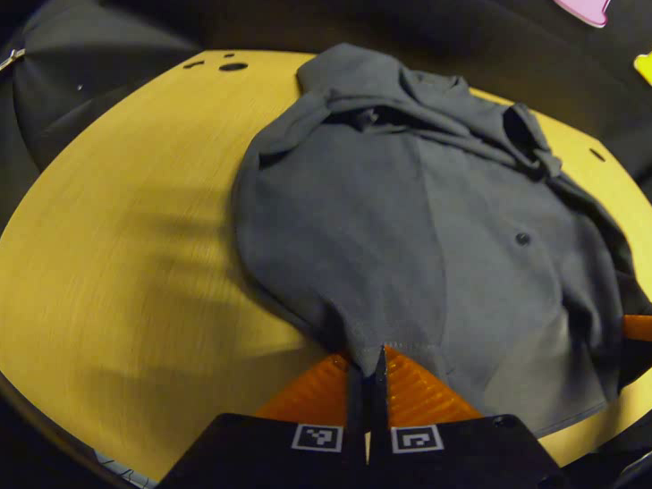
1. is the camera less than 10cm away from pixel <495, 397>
no
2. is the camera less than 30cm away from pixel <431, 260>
yes
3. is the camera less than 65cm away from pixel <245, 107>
yes
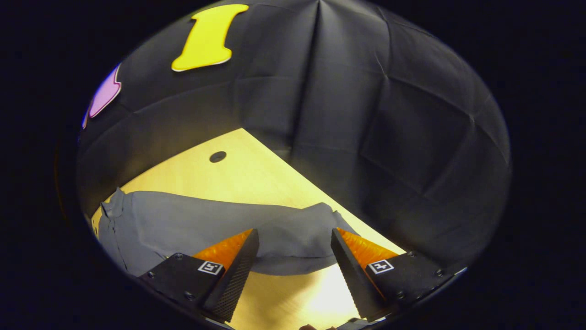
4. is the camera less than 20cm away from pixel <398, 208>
no
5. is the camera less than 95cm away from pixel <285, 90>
yes
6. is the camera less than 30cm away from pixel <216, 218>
yes
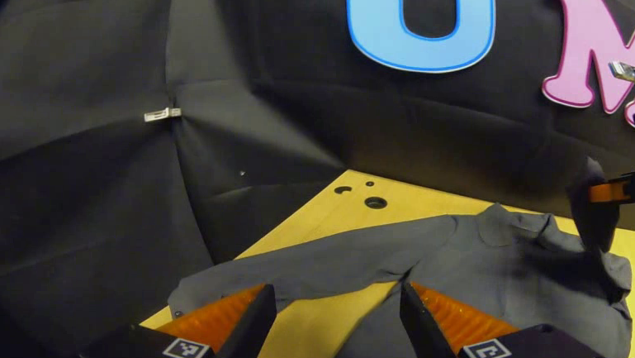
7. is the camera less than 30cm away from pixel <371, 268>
no
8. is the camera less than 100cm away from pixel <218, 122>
yes
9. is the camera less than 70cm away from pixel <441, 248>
yes
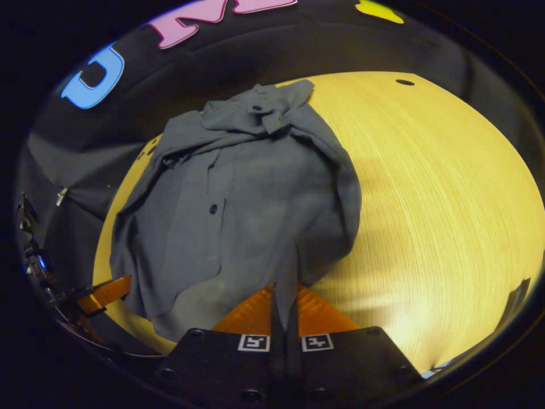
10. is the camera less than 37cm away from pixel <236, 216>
yes
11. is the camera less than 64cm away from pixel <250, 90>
yes
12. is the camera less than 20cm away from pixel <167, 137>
no
